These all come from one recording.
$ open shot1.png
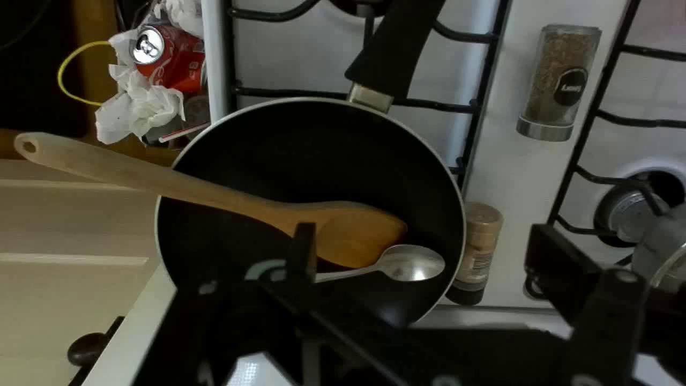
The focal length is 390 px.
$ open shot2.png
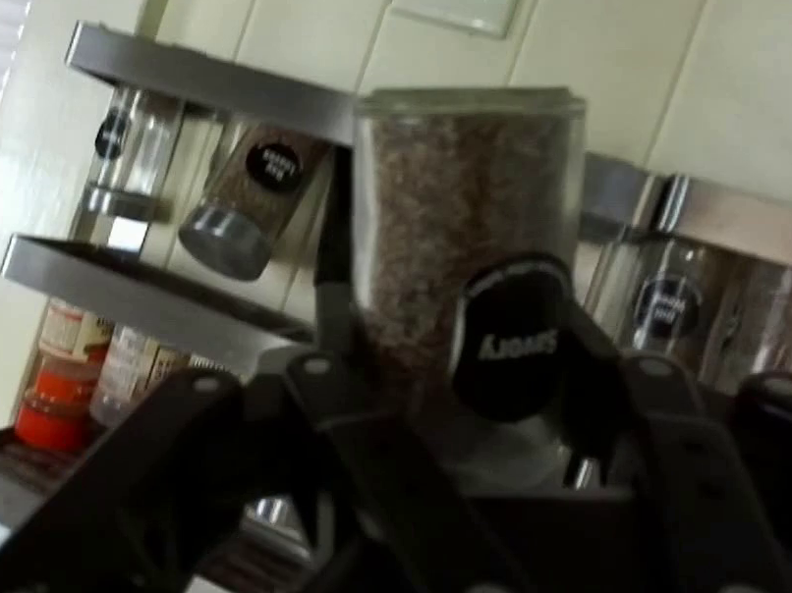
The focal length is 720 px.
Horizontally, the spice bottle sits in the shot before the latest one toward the right.
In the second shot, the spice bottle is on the left.
